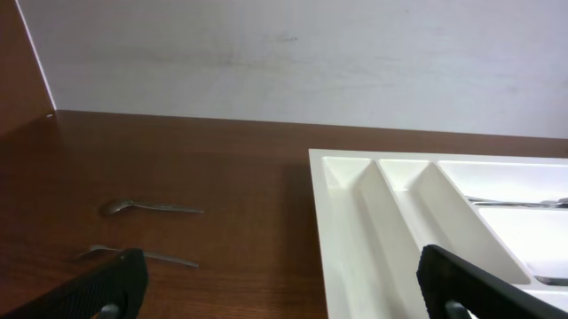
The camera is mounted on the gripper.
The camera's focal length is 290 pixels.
Find: distance between gripper tips and the thin metal utensil at x=95, y=247. [millimeters]
I'd put it at 304 mm.

